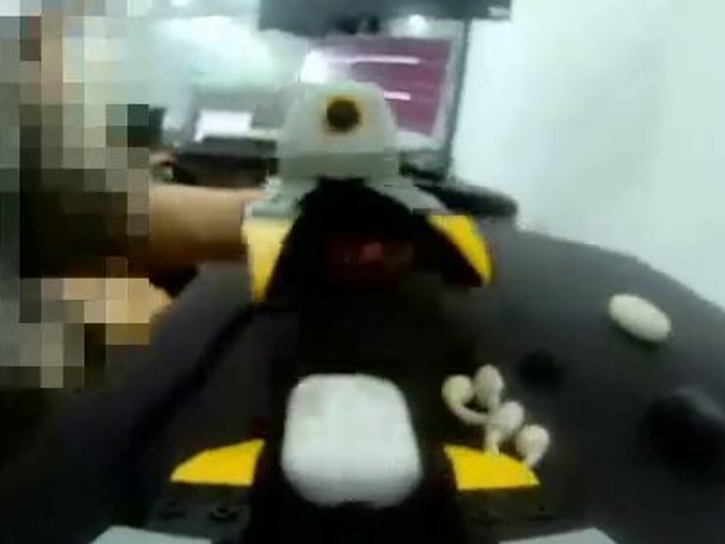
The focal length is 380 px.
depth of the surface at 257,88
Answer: ~215.7 cm
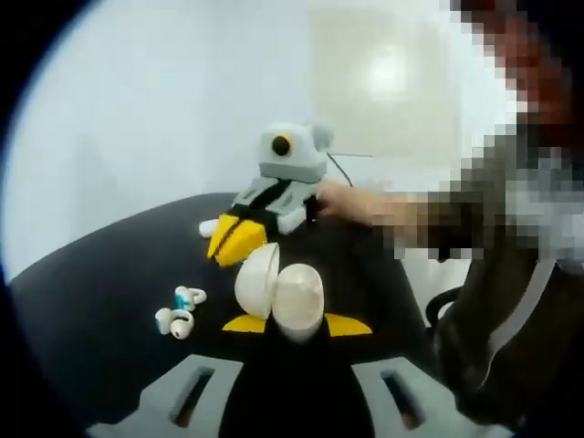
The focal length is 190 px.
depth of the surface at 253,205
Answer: ~19.3 cm
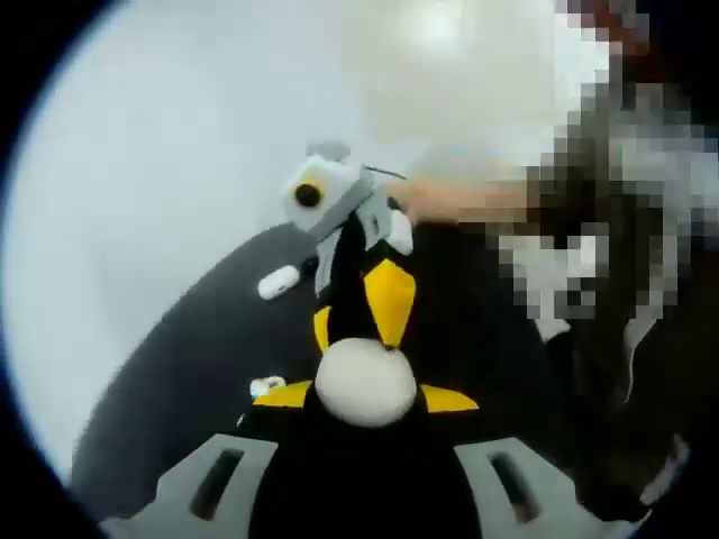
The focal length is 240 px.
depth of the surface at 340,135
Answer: ~59.5 cm
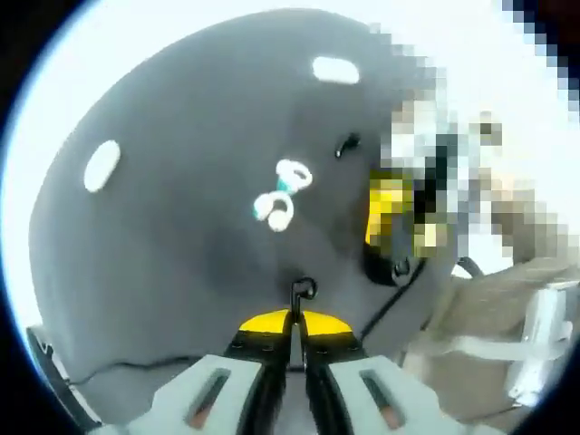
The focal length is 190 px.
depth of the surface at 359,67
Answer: ~21.4 cm
